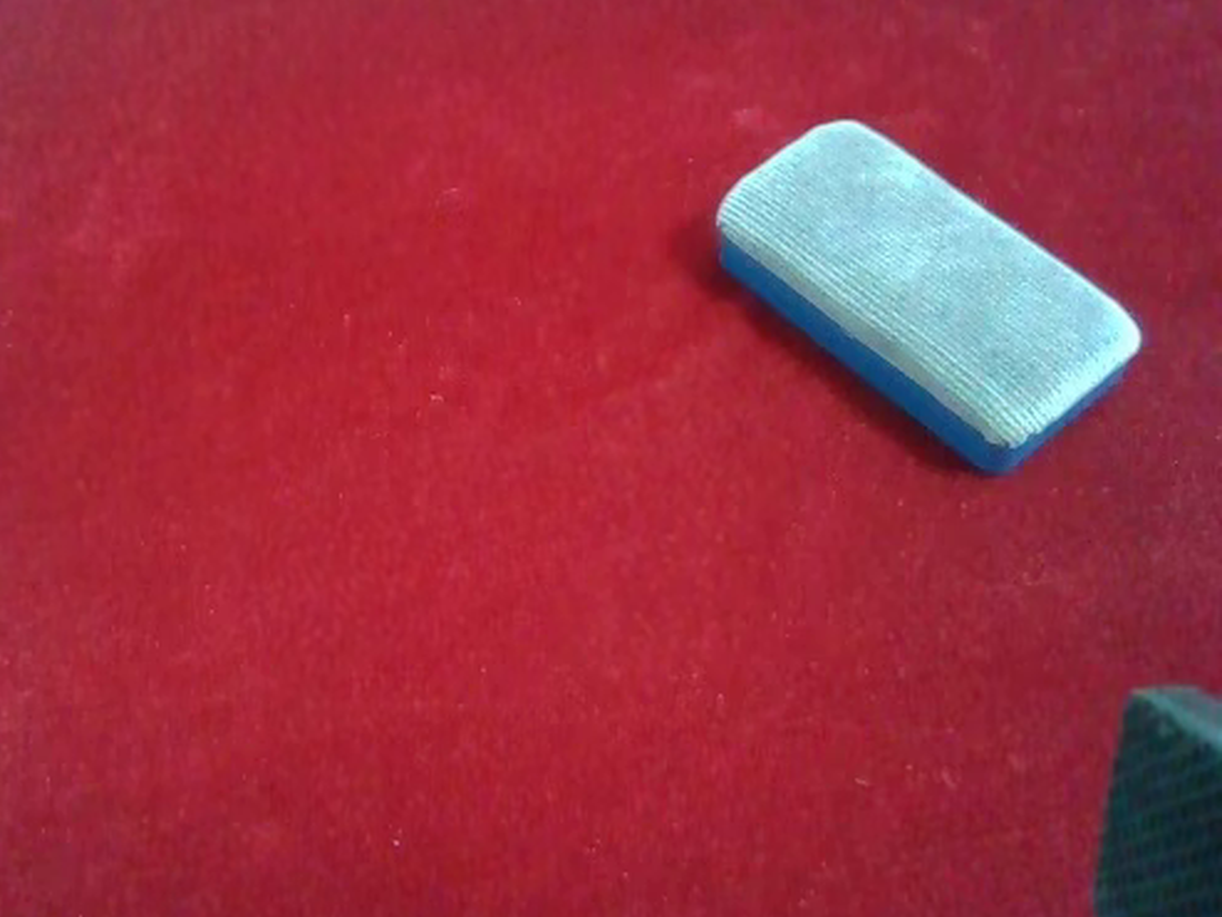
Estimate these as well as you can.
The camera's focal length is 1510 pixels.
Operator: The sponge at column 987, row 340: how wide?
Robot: 5.7 cm
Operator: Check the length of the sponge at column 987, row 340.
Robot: 11.3 cm
